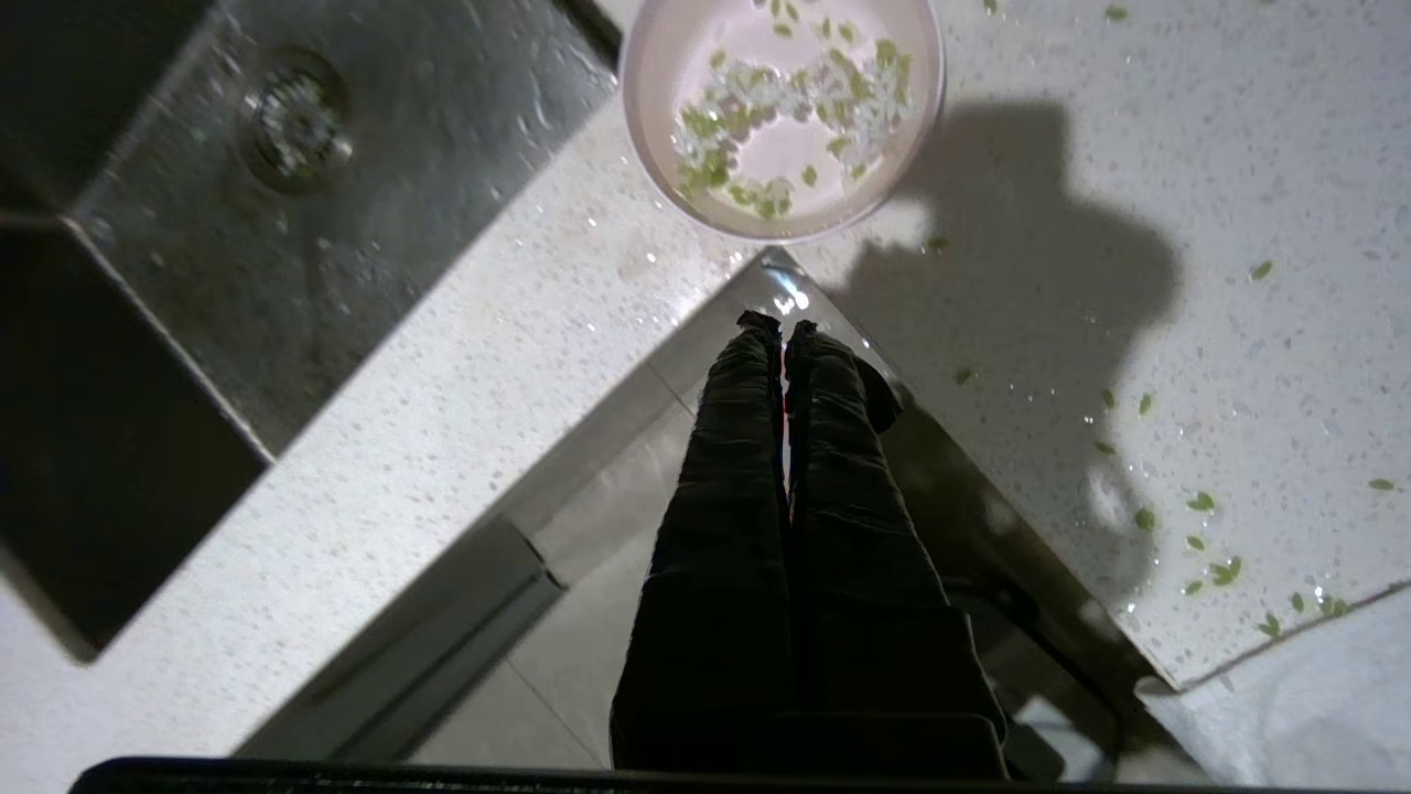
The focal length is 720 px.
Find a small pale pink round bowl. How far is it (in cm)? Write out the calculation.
Position in the image: (782, 115)
Edge pixels: (627, 121), (935, 121)
Size in pixels = 935 - 627 = 308 px
True size ~ 11.8 cm
Distance from the camera = focal length * true size / size in pixels = 720 * 11.8 / 308 = 27.6 cm
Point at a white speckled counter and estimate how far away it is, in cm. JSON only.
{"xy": [1103, 332], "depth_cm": 29.4}
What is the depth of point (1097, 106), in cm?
28.1
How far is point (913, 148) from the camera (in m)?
0.270
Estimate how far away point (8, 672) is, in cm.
46.0
